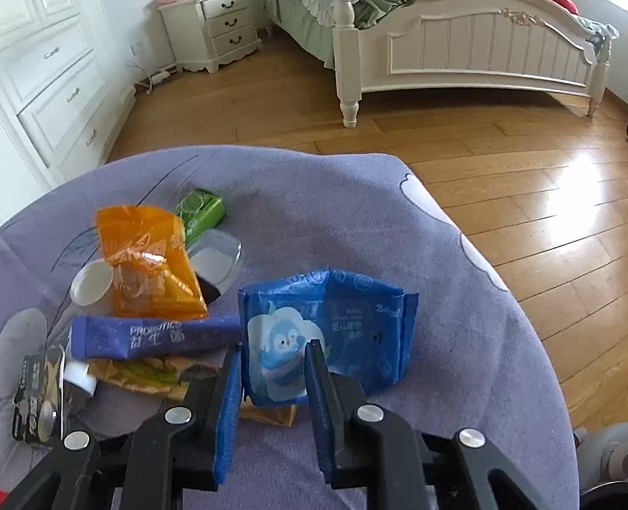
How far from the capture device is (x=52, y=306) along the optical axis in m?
0.183

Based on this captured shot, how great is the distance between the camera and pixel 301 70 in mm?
1887

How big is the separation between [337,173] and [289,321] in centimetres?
13.8

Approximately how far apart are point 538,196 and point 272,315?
1.281 meters

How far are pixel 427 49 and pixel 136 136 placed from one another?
5.031ft

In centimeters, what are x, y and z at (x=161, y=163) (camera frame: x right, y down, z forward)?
(-13.1, -8.2, 26.3)

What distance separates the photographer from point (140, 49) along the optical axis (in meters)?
1.891

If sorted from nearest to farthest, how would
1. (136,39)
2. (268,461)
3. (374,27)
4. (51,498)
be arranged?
(51,498), (268,461), (374,27), (136,39)

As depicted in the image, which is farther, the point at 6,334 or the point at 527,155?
the point at 527,155

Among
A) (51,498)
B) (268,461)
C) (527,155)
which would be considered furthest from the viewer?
(527,155)

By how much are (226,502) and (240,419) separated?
0.041m

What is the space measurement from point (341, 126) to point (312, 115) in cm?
17.7

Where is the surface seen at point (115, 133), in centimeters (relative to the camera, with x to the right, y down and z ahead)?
(-107.9, -69.6, 153.5)

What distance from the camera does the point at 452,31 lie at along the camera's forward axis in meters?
1.118

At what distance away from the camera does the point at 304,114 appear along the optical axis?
4.813 ft

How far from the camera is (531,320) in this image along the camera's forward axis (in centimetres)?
73.4

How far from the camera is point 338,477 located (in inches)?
2.45

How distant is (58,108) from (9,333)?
1.258 meters

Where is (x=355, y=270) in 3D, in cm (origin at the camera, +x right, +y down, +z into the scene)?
(2.3, 0.8, 18.0)

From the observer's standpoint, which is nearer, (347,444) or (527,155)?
(347,444)

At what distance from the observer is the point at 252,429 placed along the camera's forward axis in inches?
5.24

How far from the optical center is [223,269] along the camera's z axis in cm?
19.1
